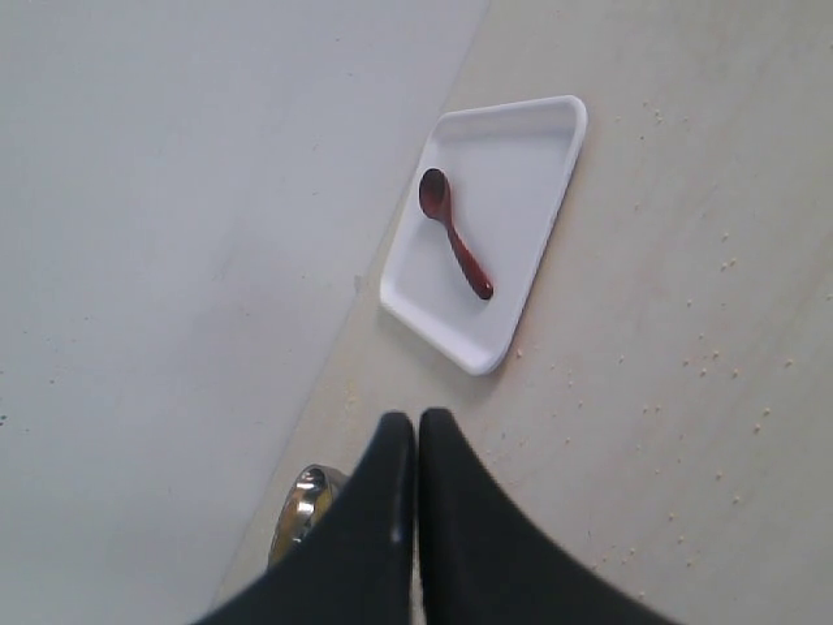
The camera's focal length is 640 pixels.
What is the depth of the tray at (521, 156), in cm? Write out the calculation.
Physical span ≈ 19.9 cm
Edges: (432, 345), (518, 103)
Span in pixels = √((518 - 432)² + (345 - 103)²) = 257 px
Distance from the camera = focal length · physical span / span in pixels = 640 · 19.9 / 257 = 49.6 cm
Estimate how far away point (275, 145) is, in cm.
63.4
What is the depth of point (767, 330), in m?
0.26
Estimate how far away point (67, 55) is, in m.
0.56
